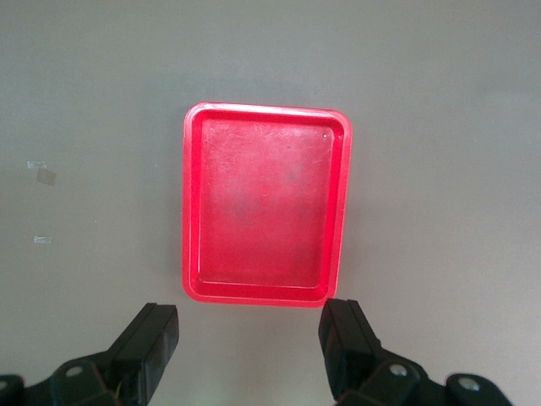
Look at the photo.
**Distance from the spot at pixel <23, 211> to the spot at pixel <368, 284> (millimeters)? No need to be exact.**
623

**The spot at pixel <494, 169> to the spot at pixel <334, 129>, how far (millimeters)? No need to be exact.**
287

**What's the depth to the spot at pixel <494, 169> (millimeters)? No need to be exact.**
556

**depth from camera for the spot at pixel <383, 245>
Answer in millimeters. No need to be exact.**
579

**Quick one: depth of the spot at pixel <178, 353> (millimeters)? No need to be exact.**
613

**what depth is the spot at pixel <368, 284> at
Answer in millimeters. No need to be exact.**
592

